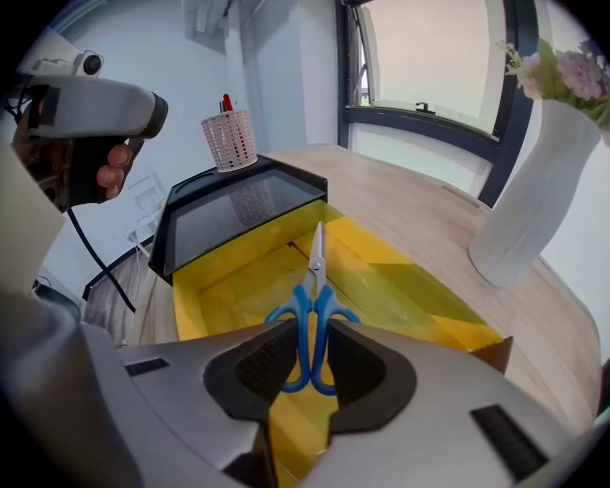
From this vantage point, how far off is the handles at (302,326)?

About 10.6 cm.

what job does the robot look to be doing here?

Moving scissors at a yellow box

What's the distance from my viewpoint to the spot at pixel (337,122)?

Looks like 81.7 cm.

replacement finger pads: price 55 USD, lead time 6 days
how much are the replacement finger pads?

The replacement finger pads cost 55 USD.

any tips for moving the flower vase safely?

Grip it gently around the body and keep it upright so it doesn't tip or drop the flowers.

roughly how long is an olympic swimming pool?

50 metres

Depth estimate for the spot at pixel (184,181), please.

It's 25.6 cm away.

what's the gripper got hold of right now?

It's holding a pair of scissors with blue handles.

distance camera the spot at pixel (308,200)

About 17.4 cm from the camera.

